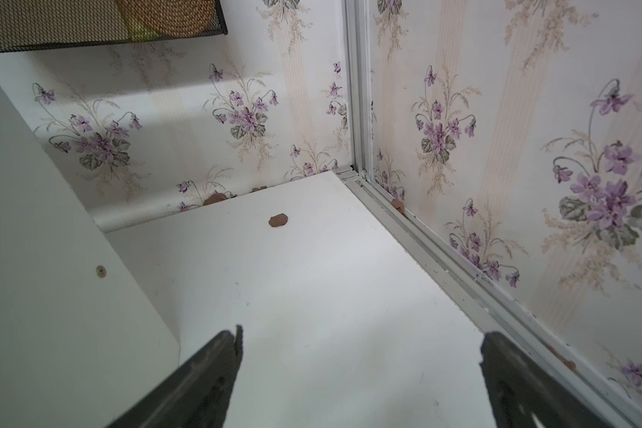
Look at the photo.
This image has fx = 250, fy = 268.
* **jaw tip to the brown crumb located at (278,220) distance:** 33.1 cm
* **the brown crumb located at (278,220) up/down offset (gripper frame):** down by 11.9 cm
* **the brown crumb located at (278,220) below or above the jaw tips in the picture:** above
